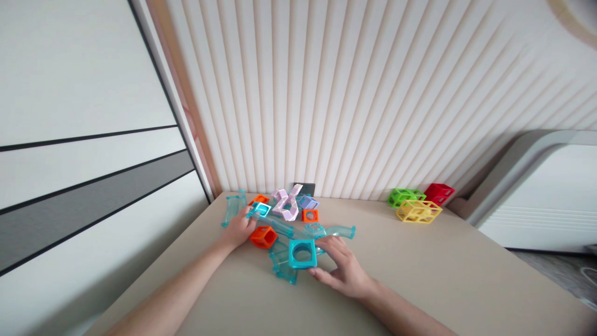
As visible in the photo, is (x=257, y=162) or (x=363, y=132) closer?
(x=363, y=132)

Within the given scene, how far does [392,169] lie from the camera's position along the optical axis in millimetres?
527

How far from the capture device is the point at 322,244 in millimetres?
284

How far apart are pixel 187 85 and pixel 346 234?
2.406ft

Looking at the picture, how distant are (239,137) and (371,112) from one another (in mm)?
424

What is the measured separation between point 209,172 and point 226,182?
8.5cm

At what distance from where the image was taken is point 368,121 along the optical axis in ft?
1.416

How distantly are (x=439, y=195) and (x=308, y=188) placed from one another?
479 millimetres

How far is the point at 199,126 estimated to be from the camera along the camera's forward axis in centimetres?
48.3

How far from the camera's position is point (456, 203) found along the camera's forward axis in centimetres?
57.9

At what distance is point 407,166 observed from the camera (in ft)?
1.693

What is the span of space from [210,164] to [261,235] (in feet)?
1.324

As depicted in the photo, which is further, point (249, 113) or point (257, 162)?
point (257, 162)

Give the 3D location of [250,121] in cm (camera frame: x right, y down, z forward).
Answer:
(-14.0, -17.3, 45.7)

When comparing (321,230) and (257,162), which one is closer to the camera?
(321,230)

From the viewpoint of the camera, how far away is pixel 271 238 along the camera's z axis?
0.376 m

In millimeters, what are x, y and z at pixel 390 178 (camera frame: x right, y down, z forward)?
(364, 73, 549)

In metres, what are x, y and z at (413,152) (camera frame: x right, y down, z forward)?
(0.400, -0.049, 0.484)

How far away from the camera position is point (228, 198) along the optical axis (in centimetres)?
56.2

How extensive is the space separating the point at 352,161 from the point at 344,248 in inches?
13.48

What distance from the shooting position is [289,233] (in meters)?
0.394
